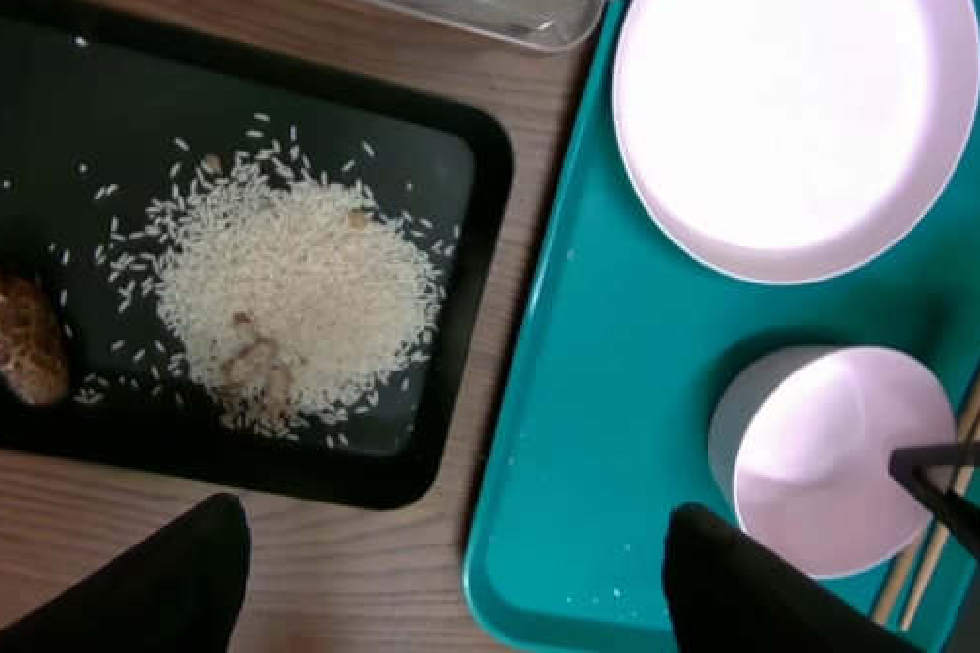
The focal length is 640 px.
what sideways move puts the gripper in line with the black tray at <12, 104>?
A. 8 inches to the left B. 8 inches to the right
A
Could you tell me how far to the left or right the teal tray at <646, 329> is from the fingers?
A. 4 inches to the left B. 4 inches to the right
B
How far ahead along the tool axis is the teal tray at <646, 329> from the TCP?
A. 13 inches B. 20 inches C. 6 inches D. 9 inches
D
Say the depth of the black tray at <12, 104>.
A. 22 inches B. 5 inches C. 11 inches
C
